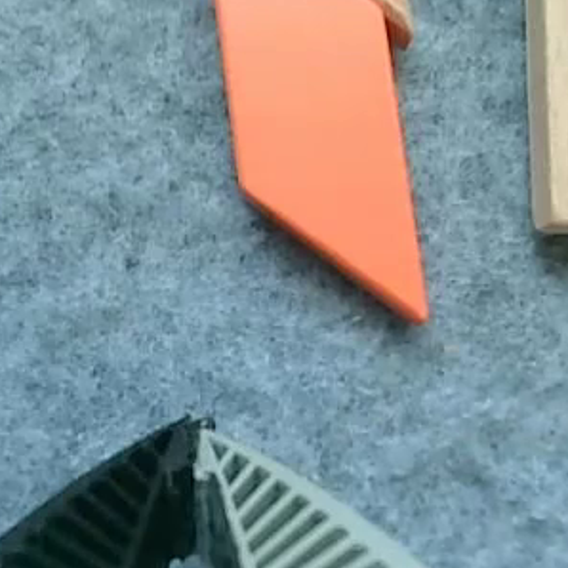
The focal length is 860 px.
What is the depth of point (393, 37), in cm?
13.2
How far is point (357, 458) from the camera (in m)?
0.13
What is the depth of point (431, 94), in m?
0.14
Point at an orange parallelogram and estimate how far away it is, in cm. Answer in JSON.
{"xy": [315, 124], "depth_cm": 12.8}
